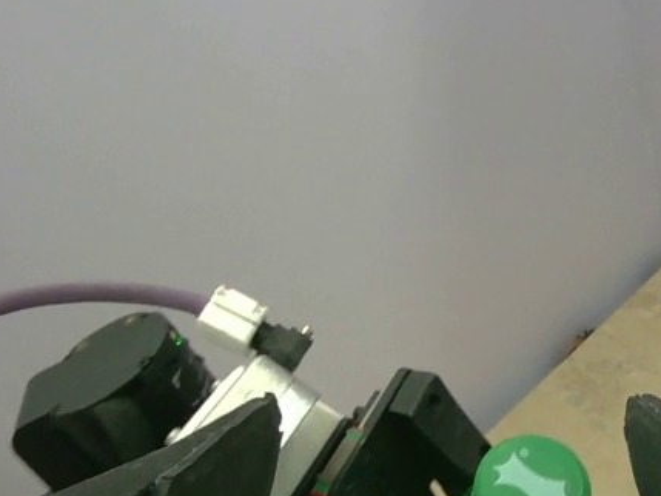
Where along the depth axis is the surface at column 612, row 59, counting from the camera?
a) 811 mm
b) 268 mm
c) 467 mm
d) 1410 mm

a) 811 mm

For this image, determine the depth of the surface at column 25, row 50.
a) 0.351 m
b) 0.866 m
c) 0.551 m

c) 0.551 m

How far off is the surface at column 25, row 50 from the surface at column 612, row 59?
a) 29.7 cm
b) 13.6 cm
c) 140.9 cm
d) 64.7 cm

d) 64.7 cm

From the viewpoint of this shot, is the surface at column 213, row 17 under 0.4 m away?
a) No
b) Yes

a) No

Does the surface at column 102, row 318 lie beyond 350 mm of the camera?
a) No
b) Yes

b) Yes

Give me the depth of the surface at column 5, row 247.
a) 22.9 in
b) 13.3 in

a) 22.9 in

